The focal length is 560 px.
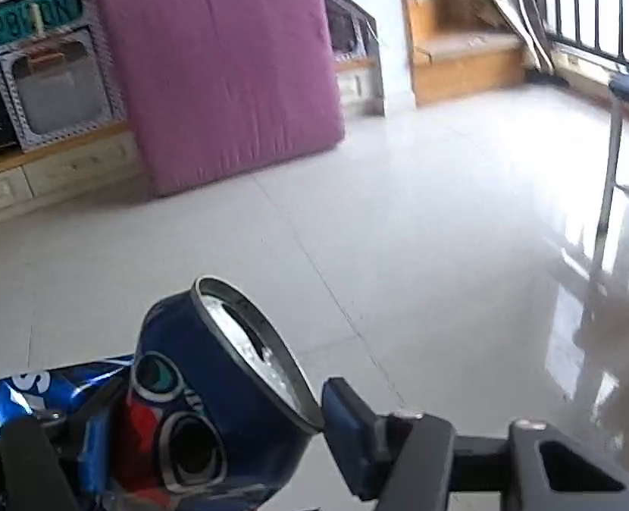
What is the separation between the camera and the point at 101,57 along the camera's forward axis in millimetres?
1832

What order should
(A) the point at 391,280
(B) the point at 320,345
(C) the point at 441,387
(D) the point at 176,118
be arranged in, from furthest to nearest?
(D) the point at 176,118 > (A) the point at 391,280 > (B) the point at 320,345 > (C) the point at 441,387

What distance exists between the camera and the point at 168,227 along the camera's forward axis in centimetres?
179.5

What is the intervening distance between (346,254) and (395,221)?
0.709 feet

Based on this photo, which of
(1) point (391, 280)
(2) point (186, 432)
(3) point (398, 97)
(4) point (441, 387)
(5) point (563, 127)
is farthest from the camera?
(3) point (398, 97)

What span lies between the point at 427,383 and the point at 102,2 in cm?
147.9

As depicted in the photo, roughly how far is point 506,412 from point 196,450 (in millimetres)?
1047

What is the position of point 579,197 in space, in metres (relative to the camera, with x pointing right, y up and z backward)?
(0.837, 0.176, -1.632)

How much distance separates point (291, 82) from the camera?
190.6cm

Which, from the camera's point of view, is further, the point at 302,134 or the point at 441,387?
the point at 302,134

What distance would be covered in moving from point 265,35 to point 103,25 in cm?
54.3

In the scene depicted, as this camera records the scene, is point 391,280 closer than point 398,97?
Yes

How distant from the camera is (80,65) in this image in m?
1.819

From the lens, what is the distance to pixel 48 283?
1601 mm

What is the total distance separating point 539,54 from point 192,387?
272.8 centimetres

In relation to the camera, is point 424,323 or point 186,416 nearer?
point 186,416

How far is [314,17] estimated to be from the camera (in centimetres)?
183.7

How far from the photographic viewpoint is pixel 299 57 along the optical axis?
1.880 metres

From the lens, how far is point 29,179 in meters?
1.967

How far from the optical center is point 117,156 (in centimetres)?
204.3

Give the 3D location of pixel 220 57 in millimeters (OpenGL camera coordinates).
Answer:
(-298, 657, -1782)

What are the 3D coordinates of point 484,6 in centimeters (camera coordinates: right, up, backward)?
(88.9, 123.0, -256.2)

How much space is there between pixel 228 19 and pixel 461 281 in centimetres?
111.5
